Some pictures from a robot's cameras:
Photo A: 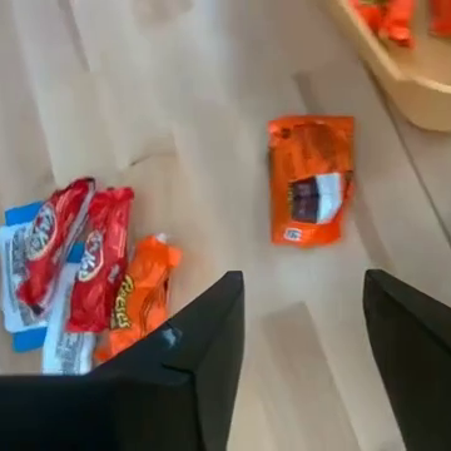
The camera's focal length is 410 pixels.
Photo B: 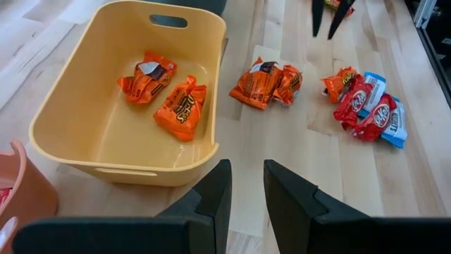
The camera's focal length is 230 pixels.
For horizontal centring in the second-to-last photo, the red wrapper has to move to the right.
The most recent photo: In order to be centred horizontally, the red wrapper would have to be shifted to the left.
